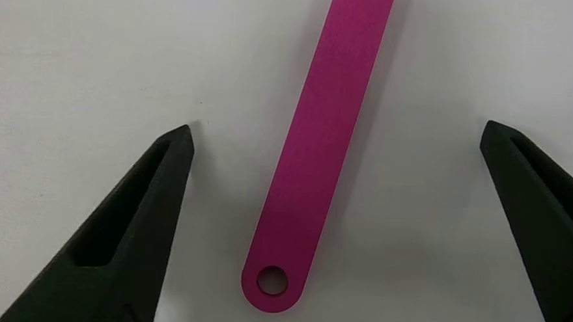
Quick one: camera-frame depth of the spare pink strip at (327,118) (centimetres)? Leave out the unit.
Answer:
12.4
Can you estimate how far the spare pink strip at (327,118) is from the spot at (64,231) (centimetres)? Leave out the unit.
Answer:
8.7
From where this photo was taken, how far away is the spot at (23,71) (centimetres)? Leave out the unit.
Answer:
14.0
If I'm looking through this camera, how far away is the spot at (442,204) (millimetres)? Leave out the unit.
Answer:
126
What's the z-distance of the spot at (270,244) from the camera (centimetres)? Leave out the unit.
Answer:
12.0
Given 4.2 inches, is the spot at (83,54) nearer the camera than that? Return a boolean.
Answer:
false
